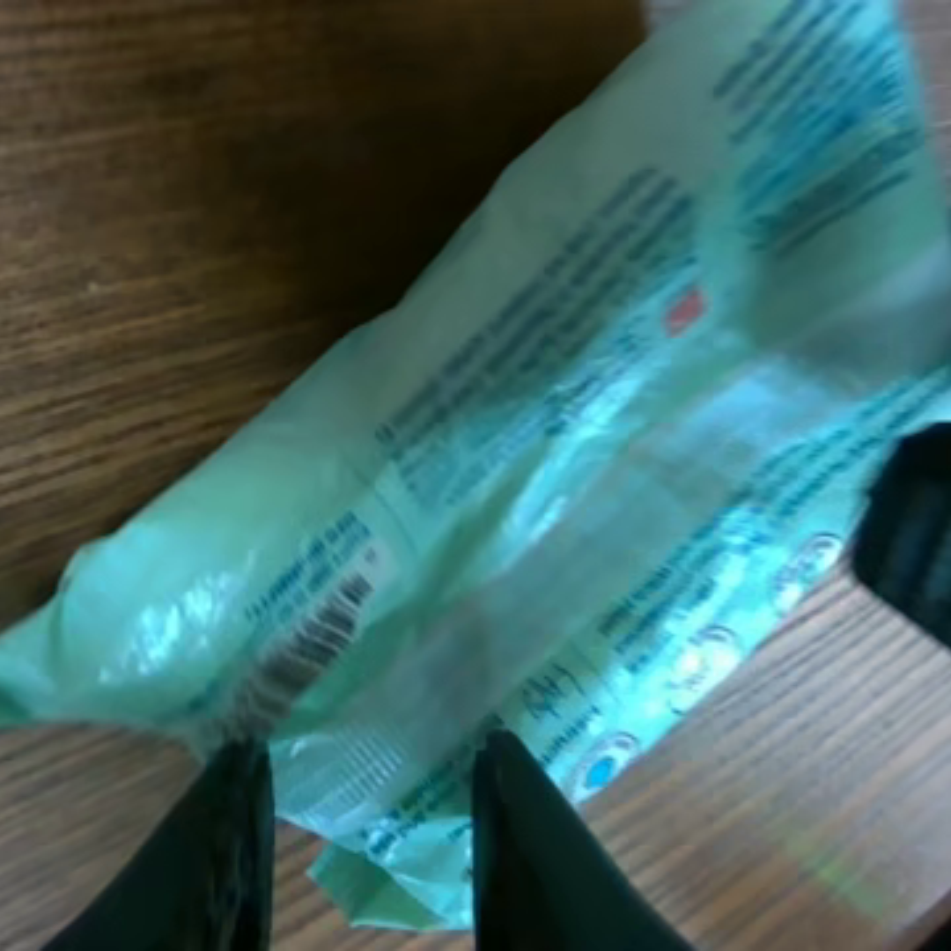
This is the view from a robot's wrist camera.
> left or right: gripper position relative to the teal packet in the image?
left
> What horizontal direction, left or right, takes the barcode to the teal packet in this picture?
right
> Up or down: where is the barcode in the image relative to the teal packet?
down
